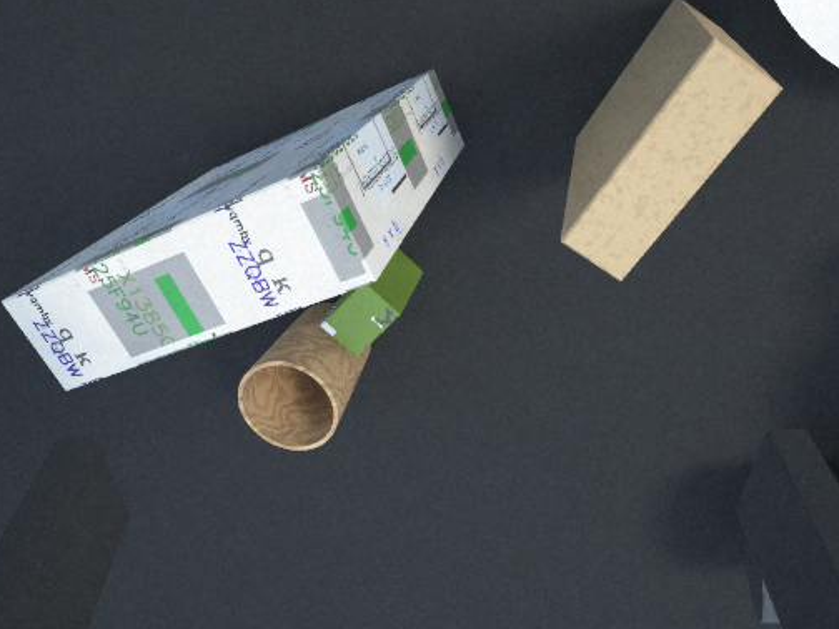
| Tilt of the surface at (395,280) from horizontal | 90 degrees |
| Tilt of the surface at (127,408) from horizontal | 0 degrees |
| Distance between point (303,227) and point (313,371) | 138 mm |
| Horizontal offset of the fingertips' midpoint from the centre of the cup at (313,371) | 149 mm |
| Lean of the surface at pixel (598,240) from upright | 90 degrees |
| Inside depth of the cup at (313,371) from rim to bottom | 67 mm |
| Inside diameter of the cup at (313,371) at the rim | 44 mm |
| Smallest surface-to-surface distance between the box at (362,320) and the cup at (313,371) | 10 mm |
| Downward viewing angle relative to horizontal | 62 degrees |
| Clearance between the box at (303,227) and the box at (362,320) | 29 mm |
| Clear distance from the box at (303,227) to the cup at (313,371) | 44 mm |
